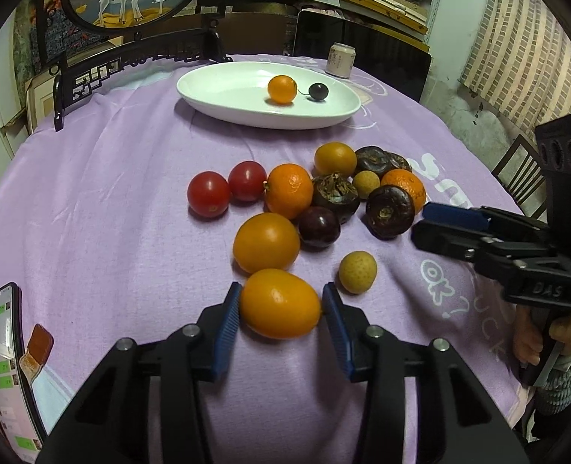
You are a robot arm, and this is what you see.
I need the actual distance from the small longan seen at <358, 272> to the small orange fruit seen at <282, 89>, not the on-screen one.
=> As the crow flies, the small longan seen at <358, 272> to the small orange fruit seen at <282, 89> is 24.9 cm.
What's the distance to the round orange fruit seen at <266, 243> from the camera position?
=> From the look of it, the round orange fruit seen at <266, 243> is 11.7 cm from the camera.
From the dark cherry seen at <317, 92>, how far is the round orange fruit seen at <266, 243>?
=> Taking depth into account, the dark cherry seen at <317, 92> and the round orange fruit seen at <266, 243> are 27.2 cm apart.
